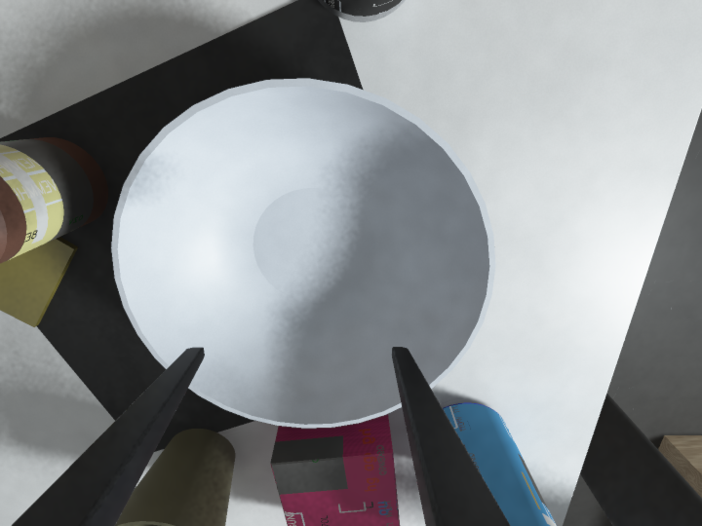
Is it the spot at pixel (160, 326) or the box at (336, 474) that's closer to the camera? spot at pixel (160, 326)
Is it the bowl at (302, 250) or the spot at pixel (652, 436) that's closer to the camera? bowl at (302, 250)
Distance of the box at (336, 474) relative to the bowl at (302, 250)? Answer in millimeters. 154
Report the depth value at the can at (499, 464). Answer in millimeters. 246
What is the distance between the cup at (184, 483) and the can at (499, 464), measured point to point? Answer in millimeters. 213
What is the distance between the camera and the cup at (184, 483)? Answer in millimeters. 257
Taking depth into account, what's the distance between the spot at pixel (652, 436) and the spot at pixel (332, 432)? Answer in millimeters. 1363
